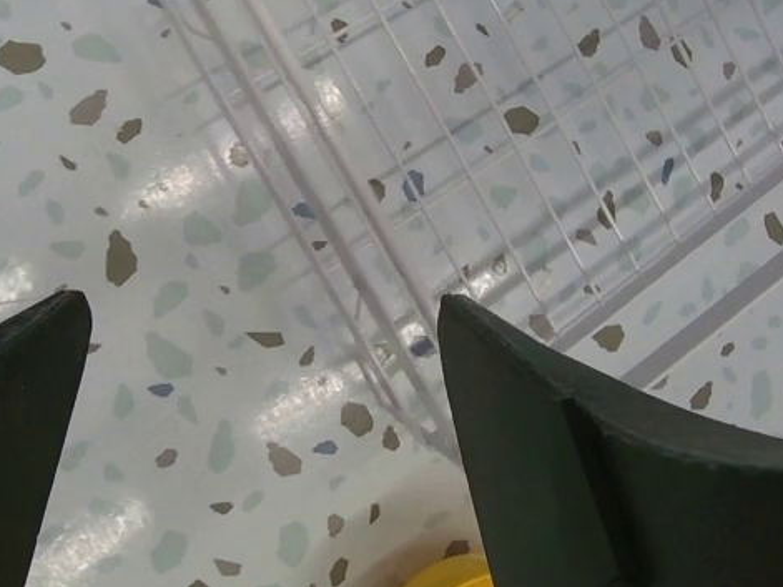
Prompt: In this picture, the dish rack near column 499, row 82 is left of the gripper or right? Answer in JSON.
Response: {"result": "right"}

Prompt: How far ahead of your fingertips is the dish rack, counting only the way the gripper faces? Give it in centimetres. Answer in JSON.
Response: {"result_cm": 19.5}

